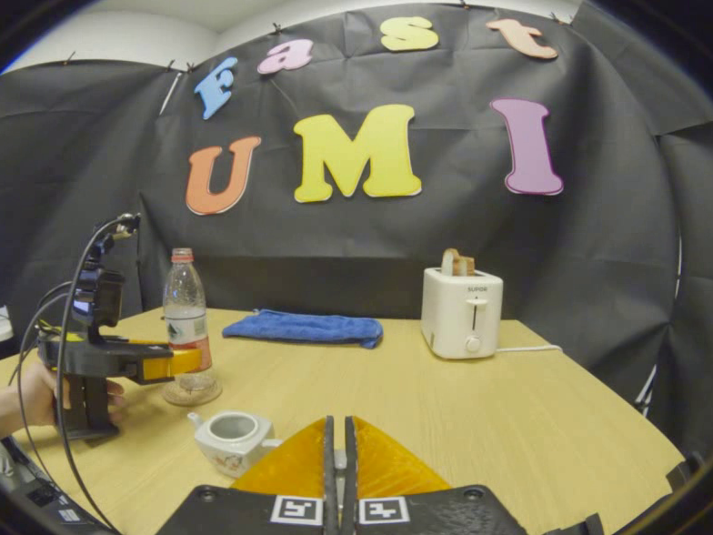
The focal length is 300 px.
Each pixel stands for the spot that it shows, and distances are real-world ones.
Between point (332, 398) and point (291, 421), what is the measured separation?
8.0 centimetres

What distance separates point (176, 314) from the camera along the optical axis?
32.9 cm

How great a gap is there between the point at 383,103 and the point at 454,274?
60.2 cm

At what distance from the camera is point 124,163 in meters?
0.89

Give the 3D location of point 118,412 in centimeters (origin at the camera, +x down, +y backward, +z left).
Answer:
(21.5, -24.2, 32.5)

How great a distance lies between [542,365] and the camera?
1.384 feet

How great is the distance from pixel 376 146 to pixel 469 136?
0.26 m

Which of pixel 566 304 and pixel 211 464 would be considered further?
pixel 566 304

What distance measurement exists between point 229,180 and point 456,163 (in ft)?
2.37

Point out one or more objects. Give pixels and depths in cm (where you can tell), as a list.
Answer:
- wooden table (486, 429): 26.3 cm
- white teapot (232, 437)
- blue cloth (303, 327): 63.6 cm
- coaster (194, 395): 32.8 cm
- white toaster (461, 311): 47.5 cm

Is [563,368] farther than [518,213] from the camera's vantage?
No

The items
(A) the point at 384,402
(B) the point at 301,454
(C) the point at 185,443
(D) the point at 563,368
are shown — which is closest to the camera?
(B) the point at 301,454

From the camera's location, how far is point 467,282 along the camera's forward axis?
0.47 m

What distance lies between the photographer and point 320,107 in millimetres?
796

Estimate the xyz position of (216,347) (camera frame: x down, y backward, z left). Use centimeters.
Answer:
(18.8, -54.3, 29.8)

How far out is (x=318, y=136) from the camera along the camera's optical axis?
2.622ft

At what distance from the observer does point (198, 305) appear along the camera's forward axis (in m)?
0.35

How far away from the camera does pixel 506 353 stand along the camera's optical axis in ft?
1.63
